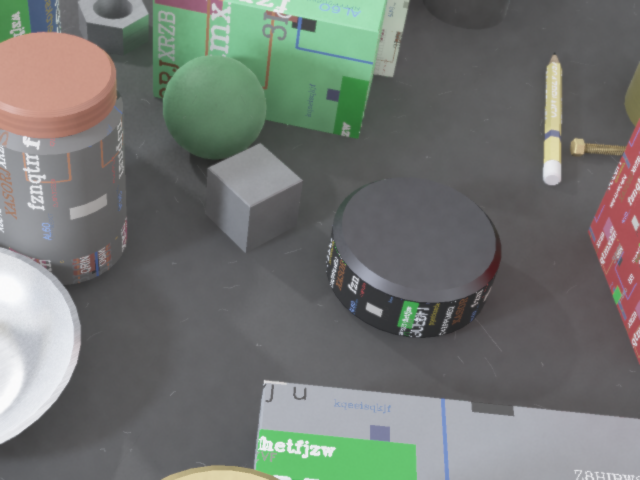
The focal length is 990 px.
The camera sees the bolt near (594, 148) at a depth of 0.593 metres.
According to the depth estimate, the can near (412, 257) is 0.473 metres from the camera.
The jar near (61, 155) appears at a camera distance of 0.415 metres.
